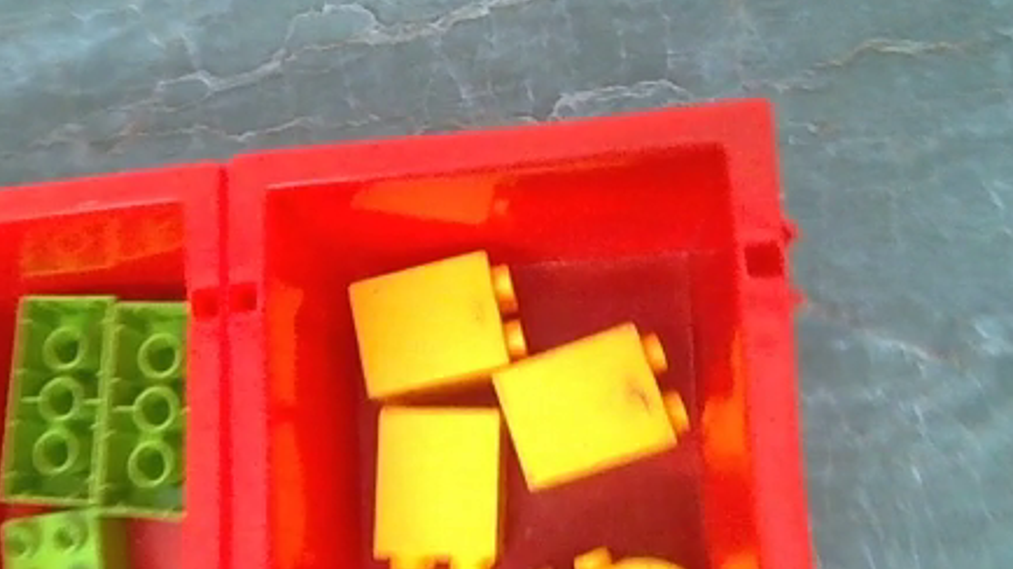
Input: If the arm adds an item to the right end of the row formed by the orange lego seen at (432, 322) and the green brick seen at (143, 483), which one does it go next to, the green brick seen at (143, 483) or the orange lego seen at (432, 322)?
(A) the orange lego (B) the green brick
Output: A
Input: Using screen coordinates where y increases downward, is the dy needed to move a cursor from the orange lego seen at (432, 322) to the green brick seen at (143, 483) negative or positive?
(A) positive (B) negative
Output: A
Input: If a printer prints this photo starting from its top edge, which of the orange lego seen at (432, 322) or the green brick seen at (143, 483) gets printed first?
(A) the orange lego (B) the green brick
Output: A
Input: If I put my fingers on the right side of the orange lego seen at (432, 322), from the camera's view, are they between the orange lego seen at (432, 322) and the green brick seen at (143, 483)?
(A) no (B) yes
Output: A
